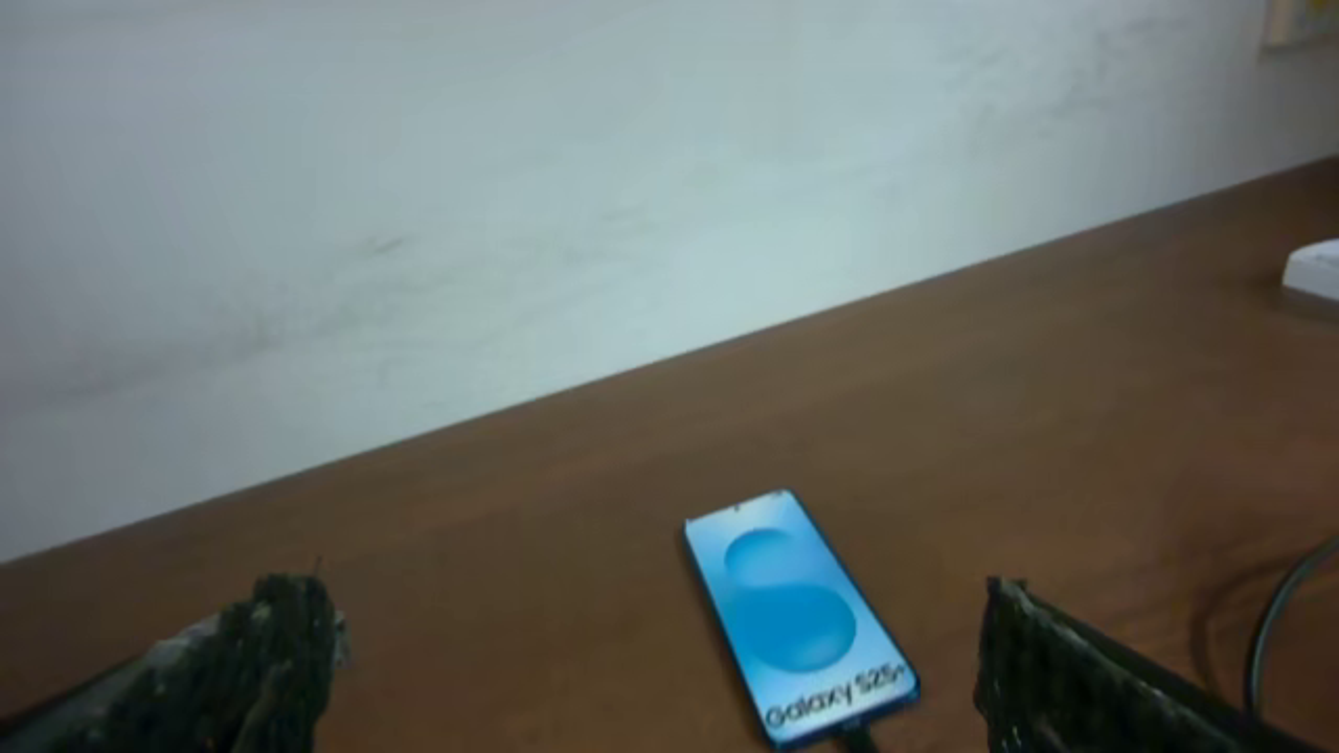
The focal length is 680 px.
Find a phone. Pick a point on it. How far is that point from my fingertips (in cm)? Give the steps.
Where the fingertips would meet: pixel (663, 618), depth: about 9.5 cm
Phone: pixel (825, 668), depth: about 32.3 cm
Forward = object depth - fingertip depth = 32.3 - 9.5 = 22.8 cm
Right of the fingertips: about 7.5 cm
Down from the fingertips: about 10.5 cm
Straight-line distance = sqrt(forward^2 + right^2 + down^2) = sqrt(22.8^2 + 7.5^2 + 10.5^2) = 26.2 cm
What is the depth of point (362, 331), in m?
0.563
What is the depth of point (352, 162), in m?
0.510
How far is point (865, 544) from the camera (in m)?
0.398
